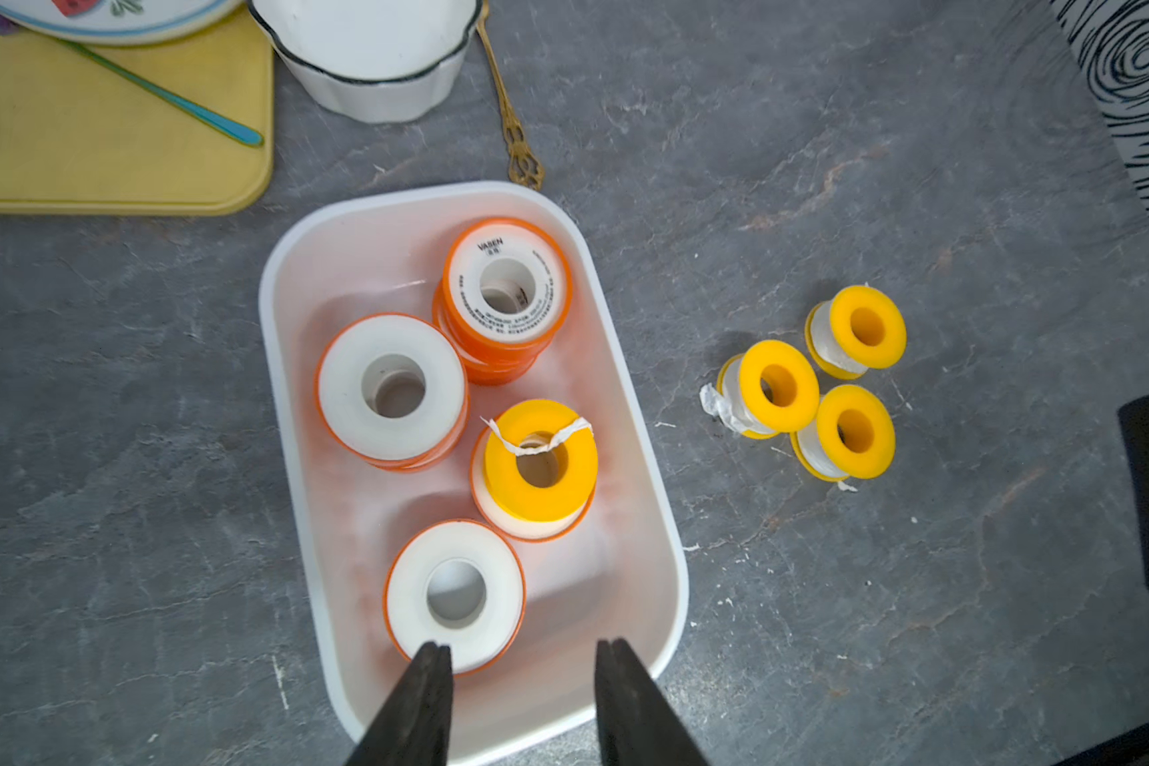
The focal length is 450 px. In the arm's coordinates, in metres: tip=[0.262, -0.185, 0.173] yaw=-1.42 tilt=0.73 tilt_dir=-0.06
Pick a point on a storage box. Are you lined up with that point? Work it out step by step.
Storage box: pixel (640, 430)
Spot straight below the gripper: (470, 574)
Error right in the image ~ 0.079 m
Error up in the image ~ 0.067 m
Image right, in the arm's axes = (cos(yaw), sin(yaw)) = (cos(-1.42), sin(-1.42)) = (0.150, -0.989)
Image up, in the arm's axes = (-sin(yaw), cos(yaw)) = (0.989, 0.150)
Move = error right * image right + error up * image up = 0.079 * (0.150, -0.989) + 0.067 * (0.989, 0.150) = (0.078, -0.068) m
Goal = tip + move = (0.262, -0.185) + (0.078, -0.068) = (0.340, -0.253) m
Distance to move = sqrt(0.078**2 + (-0.068)**2) = 0.103 m
Lined up (within 0.02 m)? 0.103 >= 0.02, so no
